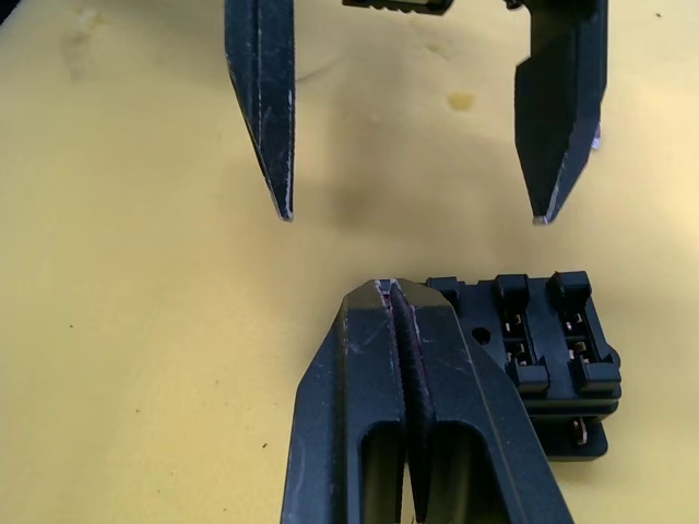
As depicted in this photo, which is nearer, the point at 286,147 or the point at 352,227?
the point at 286,147

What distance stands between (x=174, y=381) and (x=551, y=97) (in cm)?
13.2

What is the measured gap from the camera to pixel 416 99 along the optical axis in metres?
0.178

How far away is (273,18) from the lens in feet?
0.331

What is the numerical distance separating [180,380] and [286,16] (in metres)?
0.099

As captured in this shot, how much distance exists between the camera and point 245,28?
10.0 centimetres

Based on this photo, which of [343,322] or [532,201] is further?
[532,201]

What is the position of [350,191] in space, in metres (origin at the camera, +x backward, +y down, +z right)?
(-0.153, -0.025, 0.000)

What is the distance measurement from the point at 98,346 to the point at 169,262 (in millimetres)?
31

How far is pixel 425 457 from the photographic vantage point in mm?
61

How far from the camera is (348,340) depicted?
0.069 m

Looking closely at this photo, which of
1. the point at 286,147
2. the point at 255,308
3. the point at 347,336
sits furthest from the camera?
the point at 255,308

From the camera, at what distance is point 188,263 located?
13.1 centimetres

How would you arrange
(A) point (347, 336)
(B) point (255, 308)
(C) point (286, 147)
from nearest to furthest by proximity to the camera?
(A) point (347, 336) → (C) point (286, 147) → (B) point (255, 308)

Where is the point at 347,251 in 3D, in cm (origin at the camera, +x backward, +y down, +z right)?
(-14.3, -0.3, -0.1)

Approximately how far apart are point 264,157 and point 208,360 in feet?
0.197

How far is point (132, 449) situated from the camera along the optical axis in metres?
0.106

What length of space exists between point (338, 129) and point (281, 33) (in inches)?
2.54

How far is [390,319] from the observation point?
0.074m

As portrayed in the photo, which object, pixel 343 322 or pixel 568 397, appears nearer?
pixel 343 322

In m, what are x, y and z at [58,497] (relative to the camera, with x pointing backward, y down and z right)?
(-0.098, 0.056, -0.070)

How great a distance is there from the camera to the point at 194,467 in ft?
0.351

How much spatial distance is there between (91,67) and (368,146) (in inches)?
4.58
